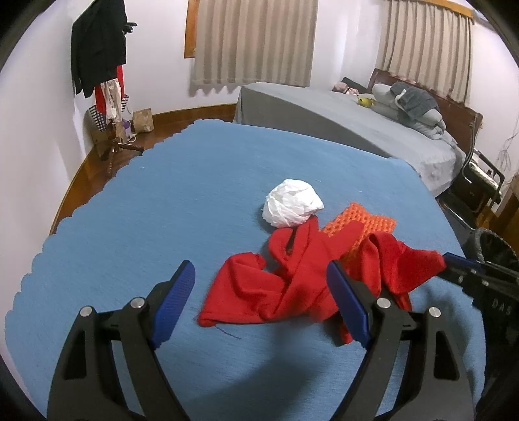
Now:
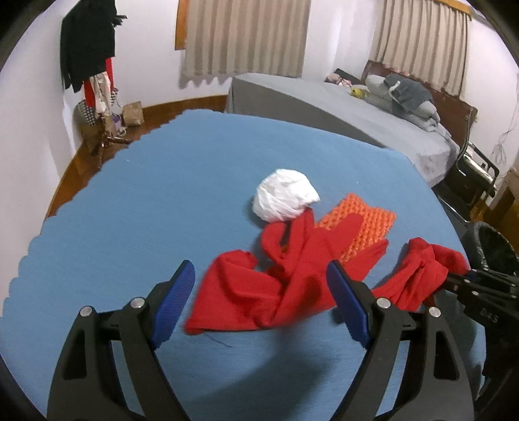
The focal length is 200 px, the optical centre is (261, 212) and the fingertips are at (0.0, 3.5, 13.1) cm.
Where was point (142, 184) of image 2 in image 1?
[156, 190]
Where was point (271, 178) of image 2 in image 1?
[279, 187]
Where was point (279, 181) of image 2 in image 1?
[287, 190]
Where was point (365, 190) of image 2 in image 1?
[368, 198]
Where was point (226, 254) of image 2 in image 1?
[237, 255]
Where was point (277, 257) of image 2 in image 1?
[282, 259]
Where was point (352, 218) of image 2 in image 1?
[353, 225]
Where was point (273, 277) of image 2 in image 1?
[277, 276]
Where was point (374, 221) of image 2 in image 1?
[374, 228]
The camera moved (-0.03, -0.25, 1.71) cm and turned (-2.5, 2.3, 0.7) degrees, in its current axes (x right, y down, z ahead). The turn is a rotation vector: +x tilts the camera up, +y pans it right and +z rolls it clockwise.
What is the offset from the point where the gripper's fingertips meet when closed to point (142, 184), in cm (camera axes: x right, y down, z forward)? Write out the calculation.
Same point in image 1: (156, 190)
Lens distortion: too large to triangulate
Depth by eye ≈ 22.7 cm
Right of the camera ≈ -15.6 cm
Down from the camera ≈ -3.6 cm
Offset = (right, down, depth) − fingertips = (-15.6, -3.6, 22.7) − (0.0, 3.5, 13.1) = (-15.6, -7.1, 9.6) cm
Between the fingers? no
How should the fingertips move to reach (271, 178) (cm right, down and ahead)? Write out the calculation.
Same point in image 1: (279, 187)
Lens distortion: small
With the camera's turn undone = (279, 187) rotated by (2.5, -2.3, -0.7) degrees = (271, 178)
Disparity in x = 271 − 271 = 0 px, too small to triangulate
Depth by eye ≈ 19.1 cm
Right of the camera = (x − centre x) × depth ÷ focal length = (271 − 261) × 19.1 ÷ 200 = 1.0 cm
Down from the camera = (y − centre y) × depth ÷ focal length = (178 − 212) × 19.1 ÷ 200 = -3.2 cm
Offset = (right, down, depth) − fingertips = (1.0, -3.2, 19.1) − (0.0, 3.5, 13.1) = (1.0, -6.7, 6.0) cm
Between the fingers? no
